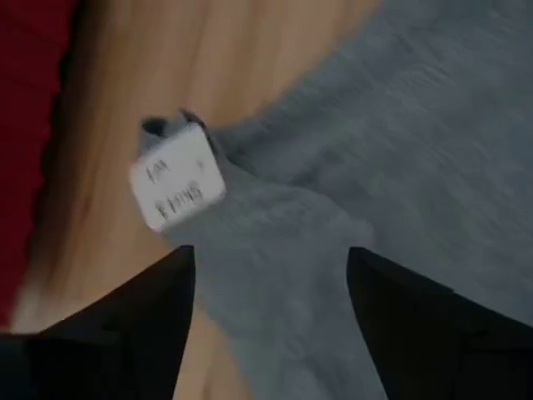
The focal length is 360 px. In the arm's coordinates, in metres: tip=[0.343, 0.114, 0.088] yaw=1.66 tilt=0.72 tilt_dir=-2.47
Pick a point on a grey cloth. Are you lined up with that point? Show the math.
Grey cloth: at (418, 157)
Spot straight below the gripper: (340, 276)
Offset right in the image ≈ 0.043 m
Offset up in the image ≈ 0.057 m
Image right, in the arm's axes = (cos(yaw), sin(yaw)) = (cos(1.66), sin(1.66)) = (-0.089, 0.996)
Image up, in the arm's axes = (-sin(yaw), cos(yaw)) = (-0.996, -0.089)
Move = offset right × image right + offset up × image up = 0.043 × (-0.089, 0.996) + 0.057 × (-0.996, -0.089) = (-0.061, 0.038) m
Target = tip + move = (0.343, 0.114) + (-0.061, 0.038) = (0.282, 0.152) m
Length of the move = √((-0.061)² + 0.038²) = 0.072 m
Lined up (within 0.02 m)? 0.072 ≥ 0.02, so no
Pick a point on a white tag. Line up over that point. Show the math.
White tag: at (177, 178)
Spot straight below the gripper: (340, 276)
Offset right in the image ≈ -0.093 m
Offset up in the image ≈ 0.061 m
Image right, in the arm's axes = (cos(yaw), sin(yaw)) = (cos(1.66), sin(1.66)) = (-0.089, 0.996)
Image up, in the arm's axes = (-sin(yaw), cos(yaw)) = (-0.996, -0.089)
Move = offset right × image right + offset up × image up = -0.093 × (-0.089, 0.996) + 0.061 × (-0.996, -0.089) = (-0.052, -0.098) m
Target = tip + move = (0.343, 0.114) + (-0.052, -0.098) = (0.291, 0.016) m
Length of the move = √((-0.052)² + (-0.098)²) = 0.111 m
Lined up to begin with (within 0.02 m)? 0.111 ≥ 0.02, so no
